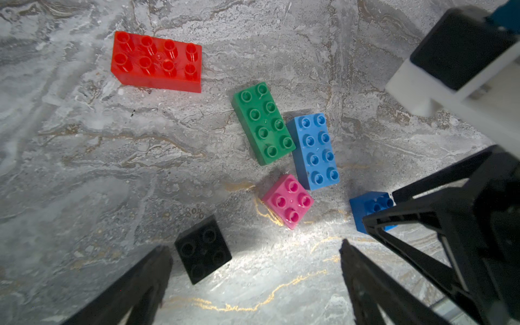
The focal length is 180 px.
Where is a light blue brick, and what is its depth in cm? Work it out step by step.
Pixel: (315, 150)
Edge pixels: (293, 156), (331, 147)
Size in pixels = sqrt((331 - 293)^2 + (156 - 147)^2) = 39 px
Physical size: about 3.7 cm
Distance from the camera = focal length * physical size / size in pixels = 180 * 3.7 / 39 = 17.1 cm
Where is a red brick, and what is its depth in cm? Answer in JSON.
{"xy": [157, 61], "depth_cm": 14.4}
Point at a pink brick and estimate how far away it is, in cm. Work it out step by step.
Pixel: (288, 201)
Edge pixels: (275, 213), (302, 187)
Size in pixels = sqrt((302 - 275)^2 + (213 - 187)^2) = 37 px
Physical size: about 3.2 cm
Distance from the camera = focal length * physical size / size in pixels = 180 * 3.2 / 37 = 15.6 cm
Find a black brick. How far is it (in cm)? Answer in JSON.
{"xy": [202, 250], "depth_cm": 12.8}
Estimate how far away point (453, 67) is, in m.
0.10
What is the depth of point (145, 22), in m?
0.16
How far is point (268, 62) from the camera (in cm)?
18.7
